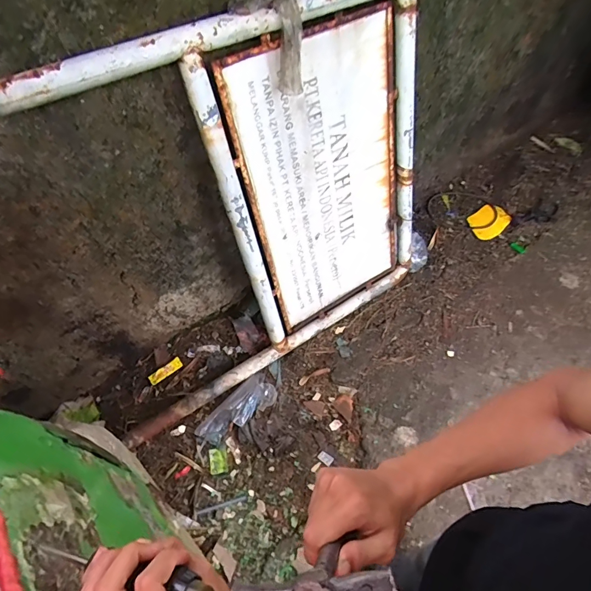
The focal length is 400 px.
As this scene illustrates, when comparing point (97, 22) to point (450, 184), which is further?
point (450, 184)

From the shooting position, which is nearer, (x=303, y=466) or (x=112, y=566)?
(x=112, y=566)

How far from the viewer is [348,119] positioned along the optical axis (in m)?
1.13

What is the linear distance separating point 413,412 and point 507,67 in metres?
1.42

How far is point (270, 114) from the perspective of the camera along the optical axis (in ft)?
3.33

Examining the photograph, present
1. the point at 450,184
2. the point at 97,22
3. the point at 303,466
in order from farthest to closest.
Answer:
the point at 450,184 → the point at 303,466 → the point at 97,22

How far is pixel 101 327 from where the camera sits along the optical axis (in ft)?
4.13

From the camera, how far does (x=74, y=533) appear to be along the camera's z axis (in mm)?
409

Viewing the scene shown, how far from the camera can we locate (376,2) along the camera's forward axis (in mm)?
960

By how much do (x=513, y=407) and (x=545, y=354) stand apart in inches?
50.36

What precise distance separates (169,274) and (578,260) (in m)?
1.64

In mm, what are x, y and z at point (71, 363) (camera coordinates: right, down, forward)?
(-720, 220, 1283)

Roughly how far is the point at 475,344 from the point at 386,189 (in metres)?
0.68

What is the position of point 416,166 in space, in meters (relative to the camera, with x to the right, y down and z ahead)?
(0.514, -0.546, 1.695)

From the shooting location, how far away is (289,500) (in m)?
1.27

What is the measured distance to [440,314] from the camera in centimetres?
157.2

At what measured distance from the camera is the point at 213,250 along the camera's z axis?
1.29 meters

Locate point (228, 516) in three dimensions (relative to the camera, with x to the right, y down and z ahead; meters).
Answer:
(-0.209, 0.693, 1.254)

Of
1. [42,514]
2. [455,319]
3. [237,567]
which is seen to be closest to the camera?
[42,514]

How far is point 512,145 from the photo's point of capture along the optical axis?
2065 millimetres

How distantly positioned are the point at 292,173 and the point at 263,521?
106.2 cm

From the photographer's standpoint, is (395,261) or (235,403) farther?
(395,261)

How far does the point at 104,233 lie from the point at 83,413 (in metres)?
0.69
